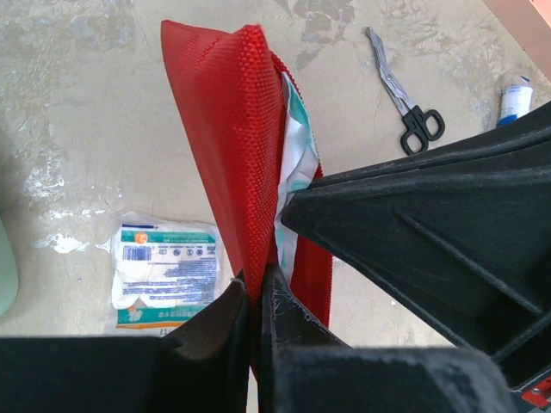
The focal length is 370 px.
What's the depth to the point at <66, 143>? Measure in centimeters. Approximately 30.2 centimeters.
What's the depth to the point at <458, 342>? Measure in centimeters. Approximately 11.4 centimeters.
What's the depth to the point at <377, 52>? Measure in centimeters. Approximately 38.6 centimeters.
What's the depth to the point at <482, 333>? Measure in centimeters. Approximately 11.6 centimeters.
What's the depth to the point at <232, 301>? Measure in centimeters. Approximately 10.5 centimeters.
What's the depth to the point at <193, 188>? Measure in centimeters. Approximately 33.5 centimeters.
